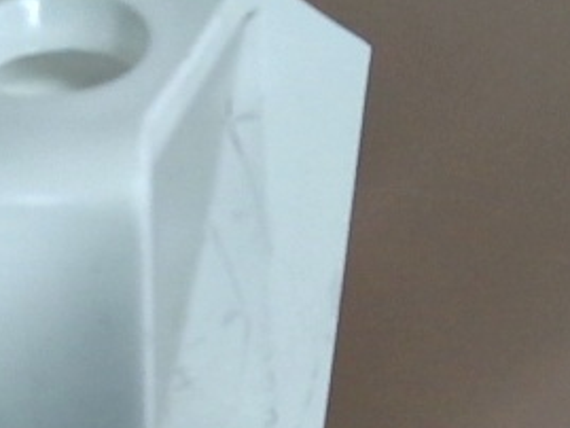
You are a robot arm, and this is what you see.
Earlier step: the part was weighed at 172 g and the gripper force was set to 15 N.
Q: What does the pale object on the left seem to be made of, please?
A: Plastic, it seems
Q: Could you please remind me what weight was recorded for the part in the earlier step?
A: The part was weighed at 172 g.
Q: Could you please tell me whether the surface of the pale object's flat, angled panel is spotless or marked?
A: Marked with faint scuffs
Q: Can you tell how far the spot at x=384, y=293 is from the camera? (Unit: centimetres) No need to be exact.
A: Around 46 cm
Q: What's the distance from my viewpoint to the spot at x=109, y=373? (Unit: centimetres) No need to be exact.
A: Around 9 cm
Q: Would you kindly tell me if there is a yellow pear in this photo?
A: No, there isn't.
